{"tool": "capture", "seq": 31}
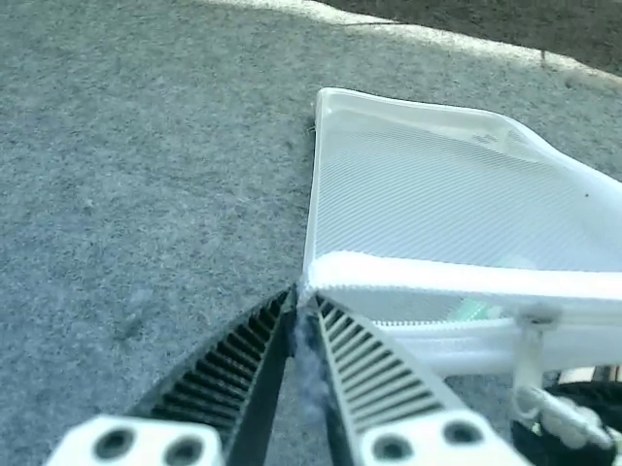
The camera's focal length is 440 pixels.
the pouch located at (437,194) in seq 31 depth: 0.26m
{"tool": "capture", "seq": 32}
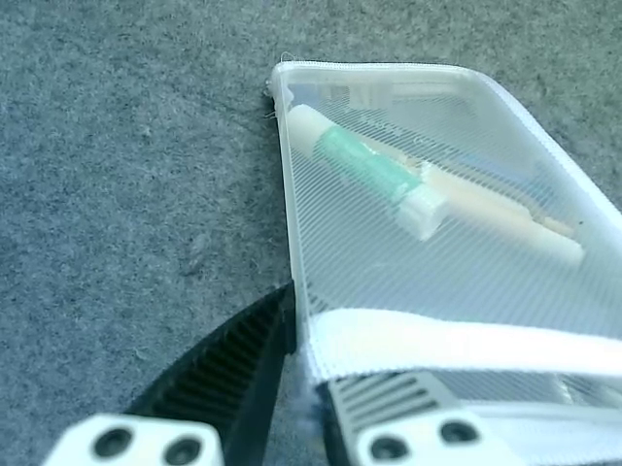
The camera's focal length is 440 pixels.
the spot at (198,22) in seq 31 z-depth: 0.35m
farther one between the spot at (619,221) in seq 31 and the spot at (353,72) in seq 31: the spot at (353,72) in seq 31
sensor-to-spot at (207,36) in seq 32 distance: 0.27m
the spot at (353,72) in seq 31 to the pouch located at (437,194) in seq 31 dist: 0.13m
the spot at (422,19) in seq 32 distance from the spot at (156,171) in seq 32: 0.18m
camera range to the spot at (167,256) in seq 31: 0.25m
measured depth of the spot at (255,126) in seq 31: 0.30m
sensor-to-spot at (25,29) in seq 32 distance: 0.27m
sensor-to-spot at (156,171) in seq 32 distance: 0.26m
